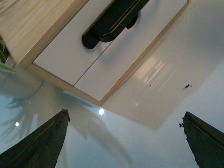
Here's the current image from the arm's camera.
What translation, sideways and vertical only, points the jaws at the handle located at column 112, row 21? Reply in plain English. It needs 0.8 cm to the left and 5.0 cm up.
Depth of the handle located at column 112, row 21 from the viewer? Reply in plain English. Depth: 19.7 cm.
